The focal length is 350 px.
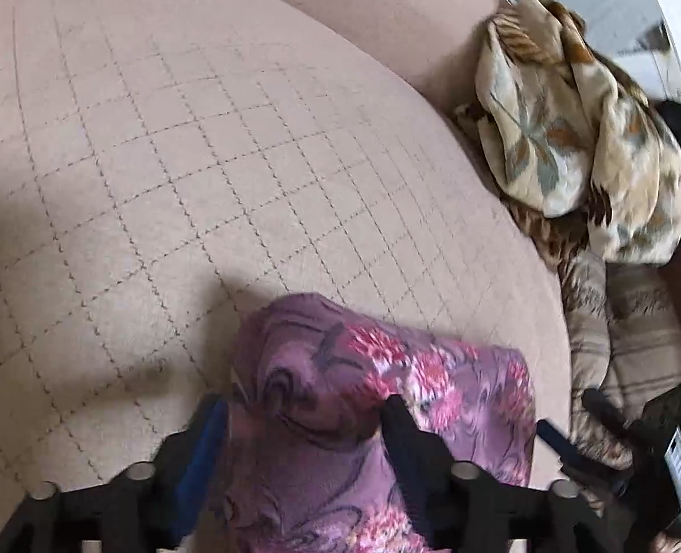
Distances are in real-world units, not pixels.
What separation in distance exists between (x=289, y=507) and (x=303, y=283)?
5.16 inches

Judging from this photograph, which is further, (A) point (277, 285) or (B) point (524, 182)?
(B) point (524, 182)

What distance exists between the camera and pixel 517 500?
0.065 metres

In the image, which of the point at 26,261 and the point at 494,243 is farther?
the point at 494,243

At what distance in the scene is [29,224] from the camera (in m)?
0.117

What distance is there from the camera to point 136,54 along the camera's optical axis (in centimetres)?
18.5

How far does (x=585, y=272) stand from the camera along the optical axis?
566 mm

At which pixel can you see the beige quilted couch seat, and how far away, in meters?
[105, 153], 0.153 meters

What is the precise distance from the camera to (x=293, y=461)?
10.9 cm

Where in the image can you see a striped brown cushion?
[616, 325]

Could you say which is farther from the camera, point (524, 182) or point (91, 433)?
point (524, 182)

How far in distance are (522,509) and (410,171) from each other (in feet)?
1.043

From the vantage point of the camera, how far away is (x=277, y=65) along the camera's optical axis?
27.6 cm

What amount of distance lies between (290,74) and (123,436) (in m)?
0.304

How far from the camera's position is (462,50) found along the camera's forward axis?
407mm

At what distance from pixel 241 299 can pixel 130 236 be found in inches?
2.64

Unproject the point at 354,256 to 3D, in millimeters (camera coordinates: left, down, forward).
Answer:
(-10, -14, 246)

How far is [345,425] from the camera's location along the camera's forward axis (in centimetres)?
11.2

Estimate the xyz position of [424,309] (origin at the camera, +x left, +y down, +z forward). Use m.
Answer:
(-0.067, 0.025, 0.275)
